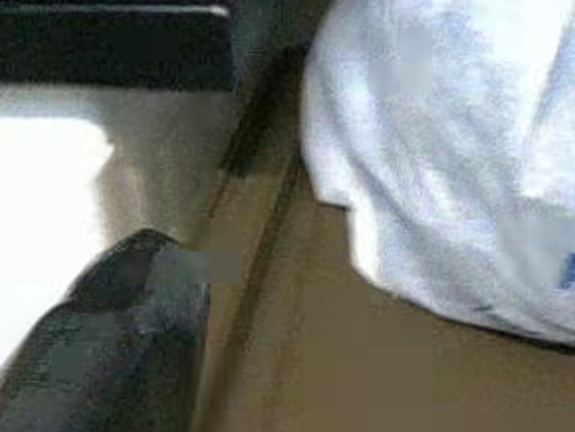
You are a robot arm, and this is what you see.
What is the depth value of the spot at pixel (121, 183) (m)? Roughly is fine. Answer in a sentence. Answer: In camera coordinates, the spot at pixel (121, 183) has a depth of 0.32 m.
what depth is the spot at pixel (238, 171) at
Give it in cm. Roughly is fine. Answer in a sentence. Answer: The spot at pixel (238, 171) is at a depth of 37 cm.
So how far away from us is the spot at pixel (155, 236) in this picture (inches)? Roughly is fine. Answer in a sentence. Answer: The camera sees the spot at pixel (155, 236) at a depth of 4 in.
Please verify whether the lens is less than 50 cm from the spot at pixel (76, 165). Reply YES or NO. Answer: YES.
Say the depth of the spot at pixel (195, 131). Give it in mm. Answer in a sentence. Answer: Relative to the camera, the spot at pixel (195, 131) sits at a depth of 351 mm.
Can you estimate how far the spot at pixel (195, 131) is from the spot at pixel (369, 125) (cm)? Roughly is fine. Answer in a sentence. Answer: The 3D distance between the spot at pixel (369, 125) and the spot at pixel (195, 131) comes to 8 cm.
